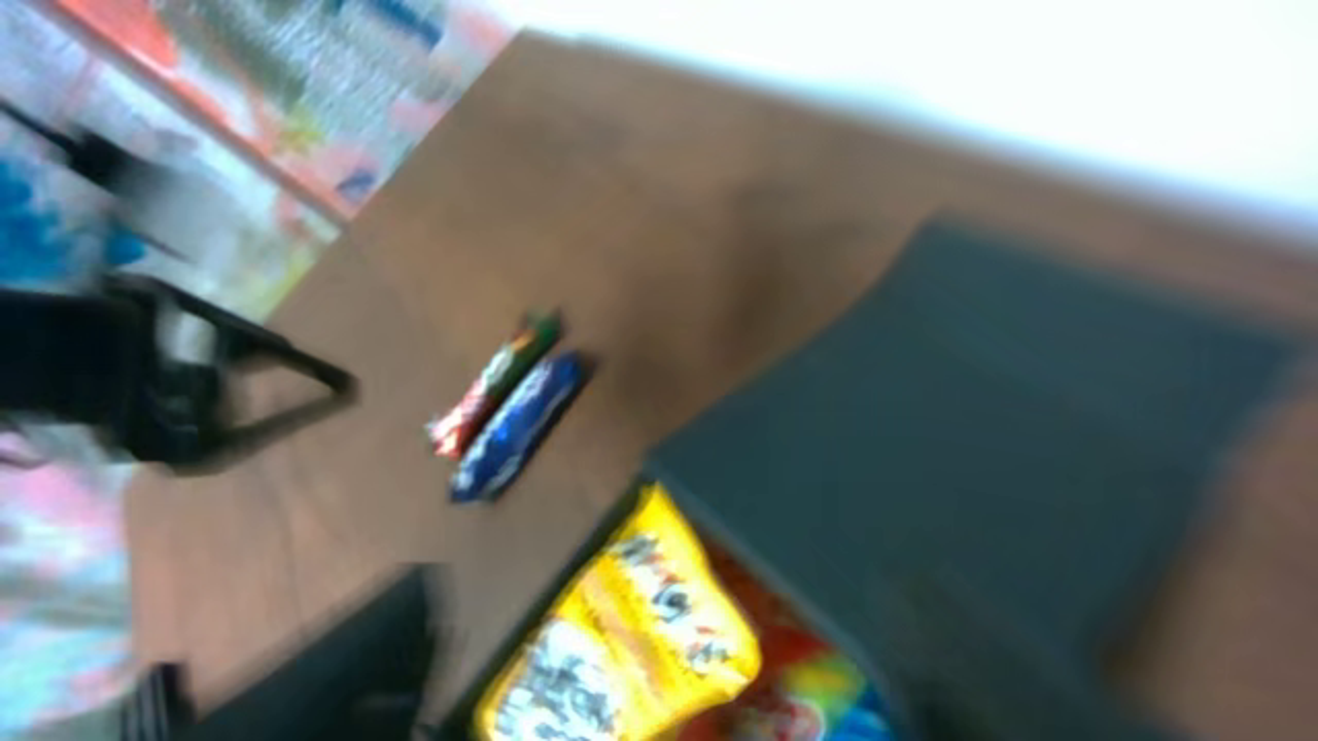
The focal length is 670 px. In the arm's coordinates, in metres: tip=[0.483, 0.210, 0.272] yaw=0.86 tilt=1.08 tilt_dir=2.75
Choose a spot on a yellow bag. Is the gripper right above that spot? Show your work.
Yellow bag: at (639, 655)
Spot straight below the gripper: (960, 733)
Gap right in the picture ≈ -0.118 m
Gap up in the picture ≈ 0.029 m
Picture right, in the arm's axes = (cos(yaw), sin(yaw)) = (cos(0.86), sin(0.86)) = (0.652, 0.758)
Picture up, in the arm's axes = (-sin(yaw), cos(yaw)) = (-0.758, 0.652)
Move = gap right · picture right + gap up · picture up = -0.118 · (0.652, 0.758) + 0.029 · (-0.758, 0.652) = (-0.099, -0.071) m
Goal = tip + move = (0.483, 0.210) + (-0.099, -0.071) = (0.384, 0.139) m
Length of the move = √((-0.099)² + (-0.071)²) = 0.122 m
Lined up (within 0.02 m)? 0.122 ≥ 0.02, so no
